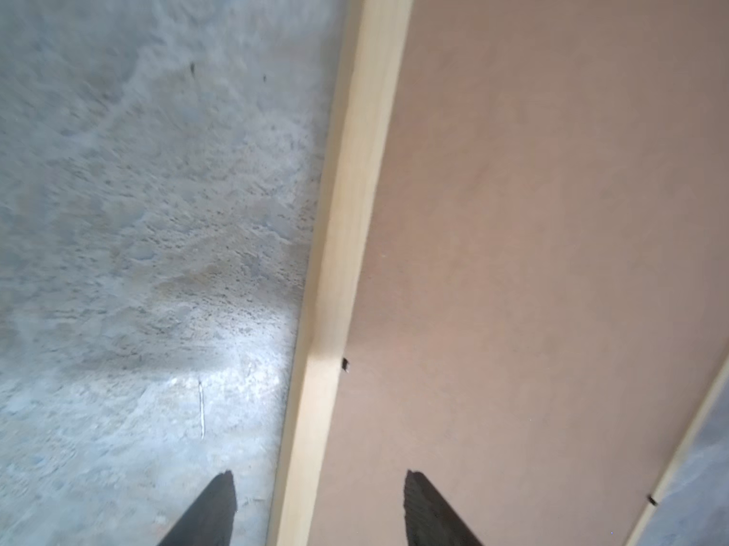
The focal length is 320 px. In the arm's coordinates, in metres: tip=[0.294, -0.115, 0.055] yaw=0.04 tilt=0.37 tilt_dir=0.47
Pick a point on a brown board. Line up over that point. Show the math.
Brown board: pixel (583, 220)
Going straight down, the gripper lands at: (280, 395)
Error right in the image ≈ 0.150 m
Error up in the image ≈ 0.065 m
Image right, in the arm's axes = (cos(yaw), sin(yaw)) = (cos(0.04), sin(0.04)) = (0.999, 0.040)
Image up, in the arm's axes = (-sin(yaw), cos(yaw)) = (-0.040, 0.999)
Move = error right * image right + error up * image up = 0.150 * (0.999, 0.040) + 0.065 * (-0.040, 0.999) = (0.147, 0.071) m
Target = tip + move = (0.294, -0.115) + (0.147, 0.071) = (0.441, -0.044) m
Length of the move = sqrt(0.147^2 + 0.071^2) = 0.163 m
Lined up already (within 0.02 m)? 0.163 >= 0.02, so no
